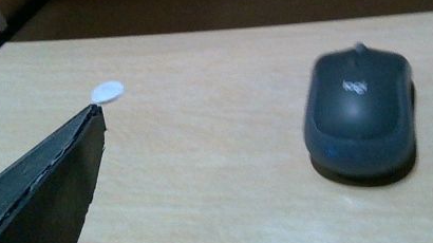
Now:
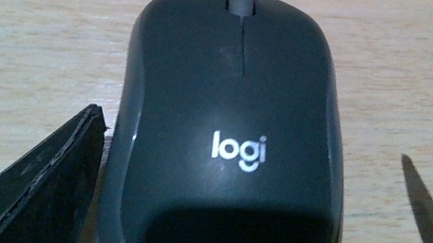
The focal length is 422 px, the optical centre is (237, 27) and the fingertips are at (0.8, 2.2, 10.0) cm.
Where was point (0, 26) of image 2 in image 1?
[253, 81]
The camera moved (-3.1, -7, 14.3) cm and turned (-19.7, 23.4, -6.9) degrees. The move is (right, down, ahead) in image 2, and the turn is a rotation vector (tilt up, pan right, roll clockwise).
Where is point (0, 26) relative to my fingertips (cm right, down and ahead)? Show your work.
Match in image 1: (253, 81)
Lens distortion: small
Without the rotation = (253, 81) rotated by (19.7, -23.4, 6.9) degrees = (72, -79)
Shift in y = -79 − 26 = -105 px
Pixels from centre = -79 − 27 = -106 px
Depth = (focal length × move down − pixels from centre × move ahead) / shift = (422 × (-7) − (-106) × 14.3) / (-105) = (-2954 − (-1515.8)) / (-105) = -1438.2 / (-105) = 13.7 cm
Right of the camera = (x − centre x) × depth / focal length = (0 − 237) × 13.7 / 422 = -7.7 cm
Down from the camera = (y − centre y) × depth / focal length = (26 − 27) × 13.7 / 422 = 0.0 cm
From the fingertips = (right, down, depth) − fingertips = (-7.7, 0.0, 13.7) − (0.8, 2.2, 10.0) = (-8.5, -2.2, 3.7) cm
Is that point where the fingertips would close? no
